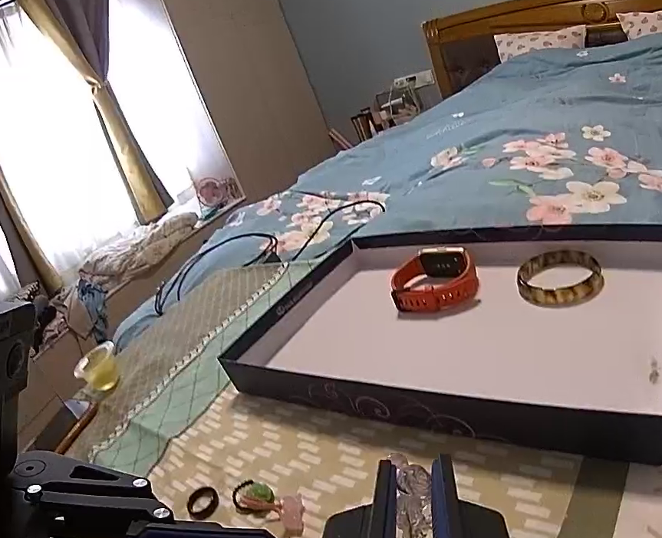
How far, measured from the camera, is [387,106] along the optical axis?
2639 millimetres

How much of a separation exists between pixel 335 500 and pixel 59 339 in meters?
2.110

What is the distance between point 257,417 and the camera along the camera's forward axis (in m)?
0.315

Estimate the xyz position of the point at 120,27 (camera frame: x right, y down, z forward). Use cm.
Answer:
(-132.0, -151.3, 241.2)

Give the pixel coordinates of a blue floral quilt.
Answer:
(638, 165)

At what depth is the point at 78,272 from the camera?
7.533ft

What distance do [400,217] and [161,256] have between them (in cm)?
186.7

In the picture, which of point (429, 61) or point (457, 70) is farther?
point (429, 61)

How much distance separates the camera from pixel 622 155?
28.29 inches

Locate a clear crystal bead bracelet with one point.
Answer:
(413, 518)

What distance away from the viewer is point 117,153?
98.45 inches

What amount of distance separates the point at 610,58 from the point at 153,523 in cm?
201.0

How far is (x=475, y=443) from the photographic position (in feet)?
0.710

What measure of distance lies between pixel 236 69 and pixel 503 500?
2878mm

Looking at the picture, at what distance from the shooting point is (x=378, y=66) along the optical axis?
2.690m

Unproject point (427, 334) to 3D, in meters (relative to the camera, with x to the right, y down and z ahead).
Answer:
(0.066, 0.045, 0.317)

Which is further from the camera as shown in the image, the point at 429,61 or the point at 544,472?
the point at 429,61

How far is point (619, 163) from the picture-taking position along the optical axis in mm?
688

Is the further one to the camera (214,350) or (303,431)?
(214,350)
